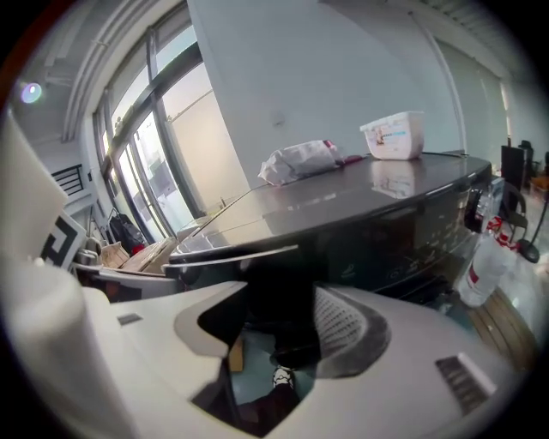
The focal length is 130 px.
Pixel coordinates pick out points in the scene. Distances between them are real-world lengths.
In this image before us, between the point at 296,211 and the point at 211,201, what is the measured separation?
1.608 metres

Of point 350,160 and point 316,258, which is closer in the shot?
point 316,258

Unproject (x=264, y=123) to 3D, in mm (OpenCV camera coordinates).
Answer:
(-107, -683, 806)

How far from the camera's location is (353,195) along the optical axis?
0.412 feet

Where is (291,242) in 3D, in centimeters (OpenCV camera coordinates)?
(1.0, 2.1, 11.0)

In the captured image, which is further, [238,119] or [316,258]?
[238,119]

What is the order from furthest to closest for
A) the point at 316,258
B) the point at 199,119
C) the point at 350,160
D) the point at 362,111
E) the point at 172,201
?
1. the point at 172,201
2. the point at 199,119
3. the point at 362,111
4. the point at 350,160
5. the point at 316,258

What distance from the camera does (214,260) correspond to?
0.397 ft

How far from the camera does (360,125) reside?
2.374 feet

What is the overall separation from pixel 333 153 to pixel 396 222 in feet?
0.939

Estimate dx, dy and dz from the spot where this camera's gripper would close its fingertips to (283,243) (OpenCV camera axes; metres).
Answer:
(0.011, -0.030, 0.010)

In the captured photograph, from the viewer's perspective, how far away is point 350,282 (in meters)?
0.113

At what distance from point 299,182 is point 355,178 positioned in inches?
6.69

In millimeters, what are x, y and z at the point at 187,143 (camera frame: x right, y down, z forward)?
(-1085, -877, 1212)

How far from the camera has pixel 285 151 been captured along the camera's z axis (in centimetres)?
36.3

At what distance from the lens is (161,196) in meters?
1.497

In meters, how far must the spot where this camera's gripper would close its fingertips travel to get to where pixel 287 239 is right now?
0.037

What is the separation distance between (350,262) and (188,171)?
5.986ft

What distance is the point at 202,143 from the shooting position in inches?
47.25

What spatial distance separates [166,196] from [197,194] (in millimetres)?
576

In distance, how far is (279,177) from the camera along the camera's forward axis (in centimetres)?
36.4

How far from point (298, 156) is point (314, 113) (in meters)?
0.705

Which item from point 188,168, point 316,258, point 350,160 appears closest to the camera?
point 316,258

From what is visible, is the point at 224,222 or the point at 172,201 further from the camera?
the point at 172,201

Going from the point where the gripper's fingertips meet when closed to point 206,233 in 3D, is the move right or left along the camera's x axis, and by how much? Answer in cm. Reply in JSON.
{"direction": "left", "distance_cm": 9.4}

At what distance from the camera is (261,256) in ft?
0.342
